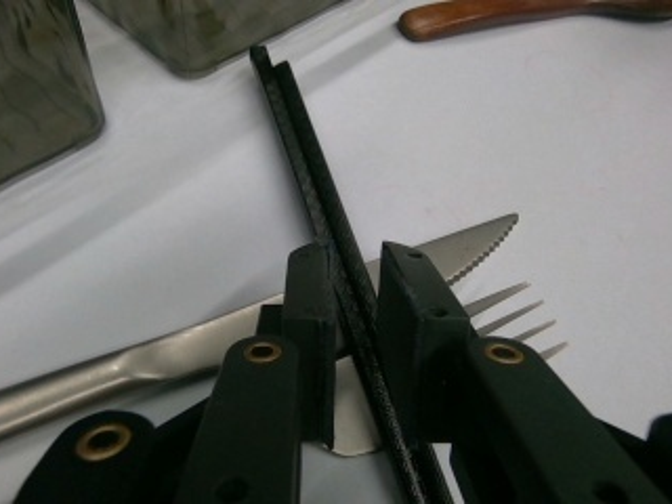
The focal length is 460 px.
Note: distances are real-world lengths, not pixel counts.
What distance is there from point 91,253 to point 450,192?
4.58 inches

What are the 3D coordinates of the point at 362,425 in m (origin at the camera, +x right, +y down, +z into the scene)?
(0.005, 0.036, 0.095)

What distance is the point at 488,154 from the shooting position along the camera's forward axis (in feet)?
0.570

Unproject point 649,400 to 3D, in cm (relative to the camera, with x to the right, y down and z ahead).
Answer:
(9.1, 4.3, 13.5)

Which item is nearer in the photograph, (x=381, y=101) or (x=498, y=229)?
(x=498, y=229)

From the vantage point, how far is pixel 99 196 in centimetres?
13.4

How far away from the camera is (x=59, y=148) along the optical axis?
0.442ft

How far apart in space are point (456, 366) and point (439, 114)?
130 mm

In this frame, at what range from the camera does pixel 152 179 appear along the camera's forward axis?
14.1cm

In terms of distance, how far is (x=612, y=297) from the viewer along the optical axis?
151mm

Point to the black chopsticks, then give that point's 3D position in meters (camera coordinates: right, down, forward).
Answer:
(311, 166), at (-0.008, -0.027, 0.146)

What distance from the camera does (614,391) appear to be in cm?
13.4

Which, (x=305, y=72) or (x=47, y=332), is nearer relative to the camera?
(x=47, y=332)

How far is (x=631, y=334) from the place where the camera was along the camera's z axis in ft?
0.476

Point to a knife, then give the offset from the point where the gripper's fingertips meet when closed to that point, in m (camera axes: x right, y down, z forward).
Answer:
(473,240), offset (0.041, -0.011, 0.038)

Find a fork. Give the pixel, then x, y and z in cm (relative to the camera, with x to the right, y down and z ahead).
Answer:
[515, 316], at (5.4, 1.9, 14.1)

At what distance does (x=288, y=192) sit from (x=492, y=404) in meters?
0.102

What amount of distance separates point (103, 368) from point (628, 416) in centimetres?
14.2

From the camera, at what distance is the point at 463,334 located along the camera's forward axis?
76 mm

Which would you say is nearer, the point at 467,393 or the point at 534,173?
the point at 467,393
